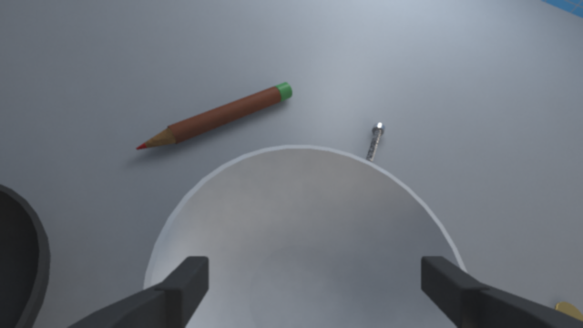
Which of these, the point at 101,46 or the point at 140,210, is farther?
the point at 101,46

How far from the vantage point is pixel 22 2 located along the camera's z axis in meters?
0.326

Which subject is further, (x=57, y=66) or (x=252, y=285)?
(x=57, y=66)

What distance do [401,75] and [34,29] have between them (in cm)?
39.0

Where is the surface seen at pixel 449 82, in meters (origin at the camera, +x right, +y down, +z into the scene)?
(0.188, -0.097, 0.362)

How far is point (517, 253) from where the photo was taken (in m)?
0.242

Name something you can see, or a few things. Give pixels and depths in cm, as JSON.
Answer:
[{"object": "marker", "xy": [219, 116], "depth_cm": 25.8}, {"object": "bolt", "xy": [376, 133], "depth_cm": 28.3}, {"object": "coin", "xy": [568, 310], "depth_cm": 21.9}, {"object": "bowl", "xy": [305, 243], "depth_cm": 21.5}]

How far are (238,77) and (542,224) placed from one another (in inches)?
12.13

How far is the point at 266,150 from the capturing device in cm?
19.4

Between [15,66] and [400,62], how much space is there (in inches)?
15.48

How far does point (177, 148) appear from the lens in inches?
9.82

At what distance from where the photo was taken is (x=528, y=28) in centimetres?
47.8

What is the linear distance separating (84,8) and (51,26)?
0.043 metres

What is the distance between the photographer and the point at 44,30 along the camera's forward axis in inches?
12.04

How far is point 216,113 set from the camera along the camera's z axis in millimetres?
257

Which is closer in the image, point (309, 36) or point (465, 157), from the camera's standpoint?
point (465, 157)

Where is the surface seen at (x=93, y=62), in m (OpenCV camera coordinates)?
(-0.189, -0.097, 0.291)

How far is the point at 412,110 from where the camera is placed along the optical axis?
1.057 feet
